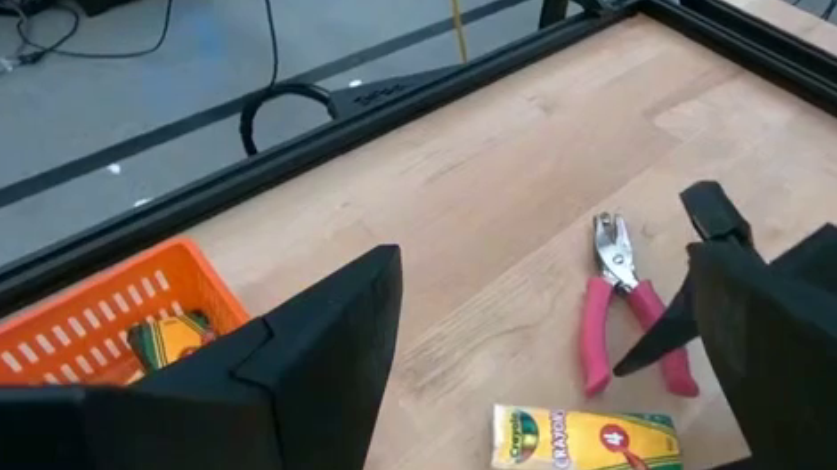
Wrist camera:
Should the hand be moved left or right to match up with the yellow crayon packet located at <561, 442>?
Right
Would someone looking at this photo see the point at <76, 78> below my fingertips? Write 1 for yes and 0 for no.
0
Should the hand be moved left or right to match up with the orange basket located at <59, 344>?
Left
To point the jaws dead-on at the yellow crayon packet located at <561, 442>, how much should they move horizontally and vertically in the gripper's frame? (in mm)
Right 26 millimeters, down 175 millimeters
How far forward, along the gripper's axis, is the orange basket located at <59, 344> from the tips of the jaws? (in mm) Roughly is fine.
139 millimeters
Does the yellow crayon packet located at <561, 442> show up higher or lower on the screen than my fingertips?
Lower
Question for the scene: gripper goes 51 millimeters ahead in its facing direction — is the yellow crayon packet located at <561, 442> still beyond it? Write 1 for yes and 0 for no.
1
